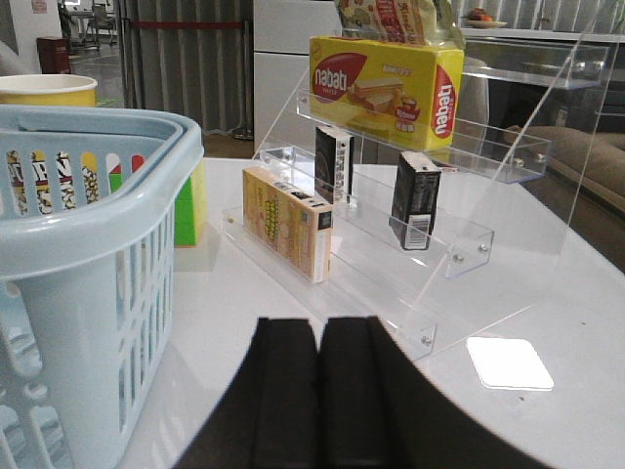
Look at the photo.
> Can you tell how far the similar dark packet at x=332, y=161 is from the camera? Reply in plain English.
About 50.0 cm from the camera.
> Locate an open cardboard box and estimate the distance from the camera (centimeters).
There isn't an open cardboard box in this view.
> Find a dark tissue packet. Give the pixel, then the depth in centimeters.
x=415, y=200, 40.5 cm
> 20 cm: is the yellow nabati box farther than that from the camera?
Yes
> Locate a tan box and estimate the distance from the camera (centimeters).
x=288, y=235, 51.7 cm
